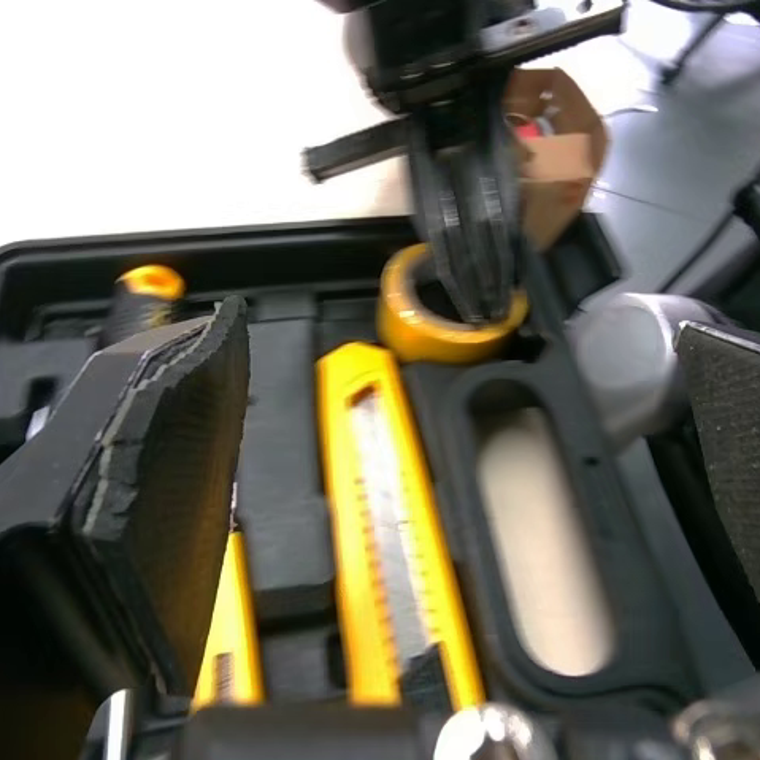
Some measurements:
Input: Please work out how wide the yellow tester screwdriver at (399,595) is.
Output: approximately 0.034 m
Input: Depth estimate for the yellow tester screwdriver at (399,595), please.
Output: approximately 0.182 m
